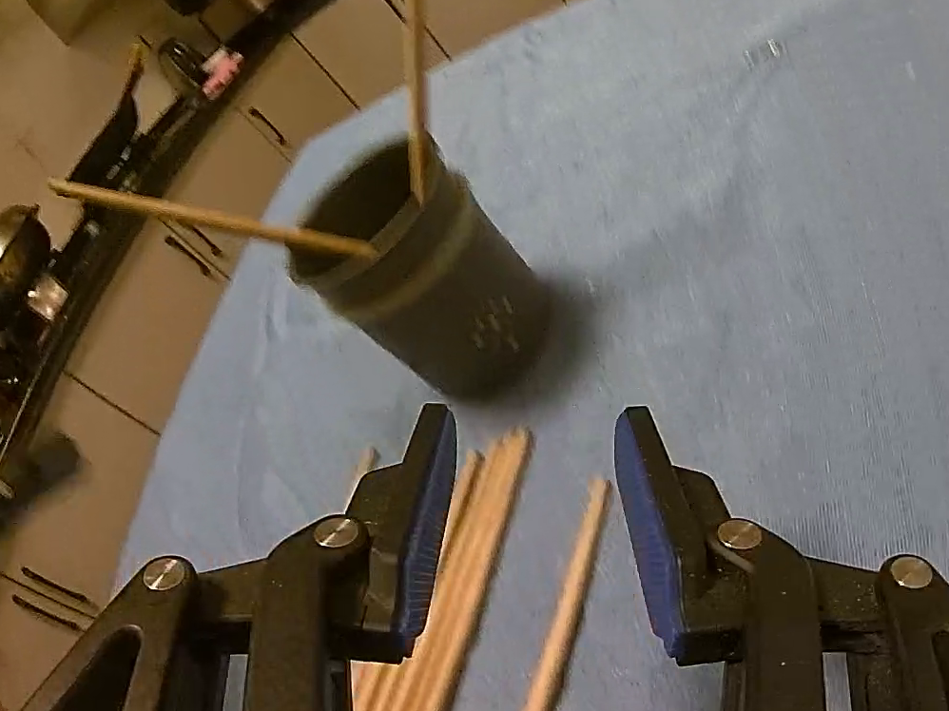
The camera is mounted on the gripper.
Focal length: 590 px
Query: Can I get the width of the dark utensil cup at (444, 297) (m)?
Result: I'd put it at 0.068 m.
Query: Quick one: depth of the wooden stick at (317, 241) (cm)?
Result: About 23.3 cm from the camera.
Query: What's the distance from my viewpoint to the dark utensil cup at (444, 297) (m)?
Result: Maybe 0.223 m.
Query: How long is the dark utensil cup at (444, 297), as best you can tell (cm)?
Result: I'd guess 12.0 cm.
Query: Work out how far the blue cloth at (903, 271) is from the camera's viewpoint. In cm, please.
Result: Around 18.9 cm.
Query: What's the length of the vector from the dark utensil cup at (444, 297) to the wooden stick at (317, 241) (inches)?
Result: 2.4 in
